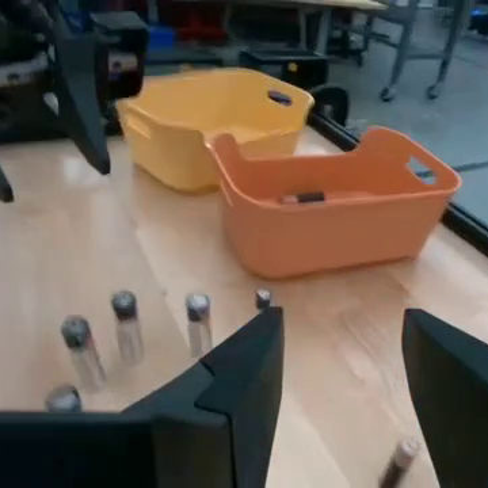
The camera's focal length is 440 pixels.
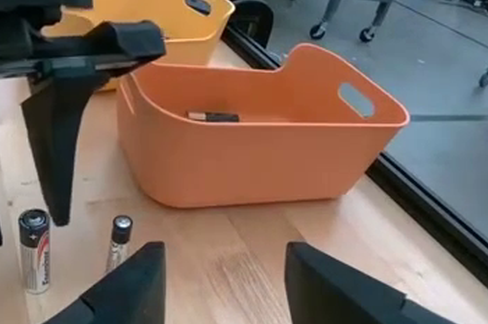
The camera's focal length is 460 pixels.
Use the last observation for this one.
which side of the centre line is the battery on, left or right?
left

